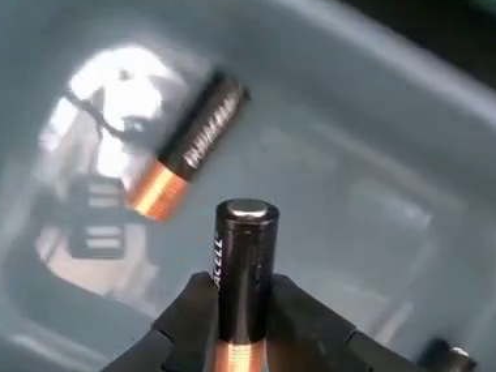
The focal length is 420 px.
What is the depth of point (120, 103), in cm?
14.3
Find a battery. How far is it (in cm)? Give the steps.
Location: (244, 216)
Edges: (219, 294), (270, 297)
Span in the image = sqrt((270 - 219)**2 + (297 - 294)**2) = 51 px
Real span ~ 1.1 cm
Distance = focal length * real span / span in the image = 420 * 1.1 / 51 = 9.1 cm
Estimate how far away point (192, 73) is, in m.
0.141
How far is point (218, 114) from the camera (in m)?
0.139
